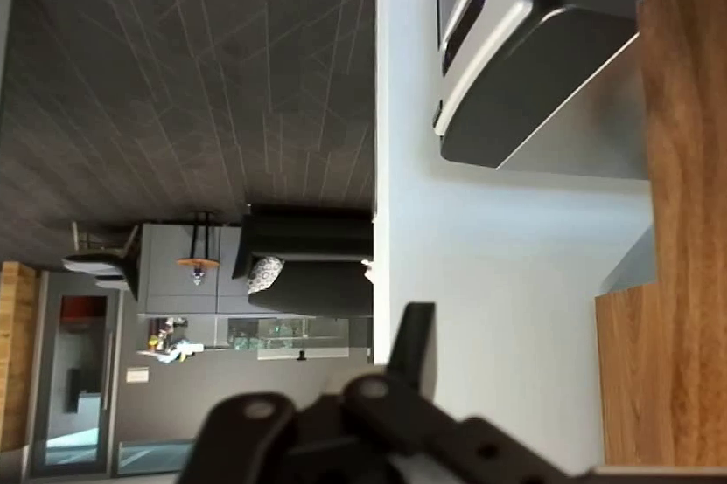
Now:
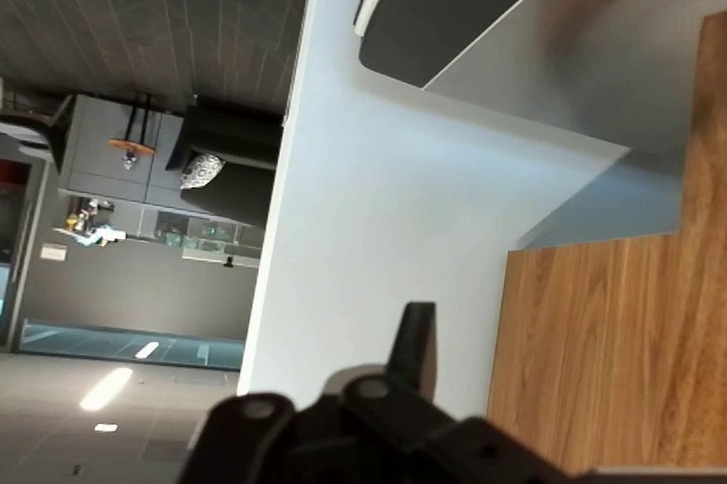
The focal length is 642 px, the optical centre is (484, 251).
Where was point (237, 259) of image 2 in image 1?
[309, 352]
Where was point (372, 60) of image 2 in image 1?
[452, 154]
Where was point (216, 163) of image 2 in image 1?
[277, 264]
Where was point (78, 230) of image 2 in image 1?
[159, 349]
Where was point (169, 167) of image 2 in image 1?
[235, 275]
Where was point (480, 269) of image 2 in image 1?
[571, 318]
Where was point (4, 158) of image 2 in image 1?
[82, 294]
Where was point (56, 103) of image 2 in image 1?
[125, 235]
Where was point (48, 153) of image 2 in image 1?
[123, 282]
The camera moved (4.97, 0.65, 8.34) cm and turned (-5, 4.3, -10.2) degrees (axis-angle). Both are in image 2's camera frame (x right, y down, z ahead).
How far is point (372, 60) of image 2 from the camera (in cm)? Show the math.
Same point in image 1: (452, 154)
Lens distortion: small
Corrected for the turn = (452, 154) rotated by (5, -4.3, 10.2) degrees = (426, 87)
Parallax in x = 426 − 372 = 54 px
Pixels from centre = 426 − 484 = -58 px
Depth = (focal length × move right − pixels from centre × move ahead) / parallax = (642 × 4.97 − (-58) × 8.34) / 54 = (3190.74 − (-483.72)) / 54 = 3674.46 / 54 = 68.0 cm
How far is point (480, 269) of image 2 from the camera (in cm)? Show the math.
Same point in image 1: (571, 318)
Lens distortion: small
Corrected for the turn = (571, 318) rotated by (5, -4.3, 10.2) degrees = (514, 272)
Parallax in x = 514 − 480 = 34 px
Pixels from centre = 514 − 484 = 30 px
Depth = (focal length × move right − pixels from centre × move ahead) / parallax = (642 × 4.97 − 30 × 8.34) / 34 = (3190.74 − 250.2) / 34 = 2940.54 / 34 = 86.5 cm
